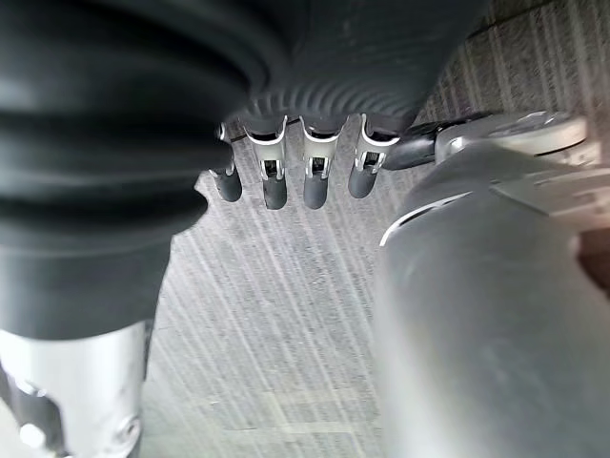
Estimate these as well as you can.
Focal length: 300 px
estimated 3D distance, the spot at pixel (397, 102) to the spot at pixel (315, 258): 25 in.
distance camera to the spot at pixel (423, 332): 6 in.
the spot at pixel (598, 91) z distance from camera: 18 in.
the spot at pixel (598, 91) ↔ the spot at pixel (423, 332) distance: 24 in.
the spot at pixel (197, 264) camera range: 32 in.
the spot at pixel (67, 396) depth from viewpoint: 2 in.
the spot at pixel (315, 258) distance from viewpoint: 28 in.
